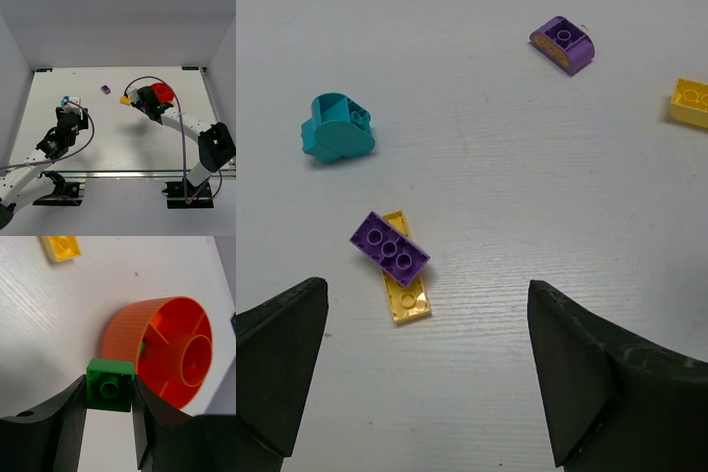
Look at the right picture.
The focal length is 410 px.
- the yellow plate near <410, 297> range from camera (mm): 342
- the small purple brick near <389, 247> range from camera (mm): 338
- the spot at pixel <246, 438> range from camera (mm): 86
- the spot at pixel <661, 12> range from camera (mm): 459
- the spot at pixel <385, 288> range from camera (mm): 341
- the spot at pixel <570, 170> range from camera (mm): 392
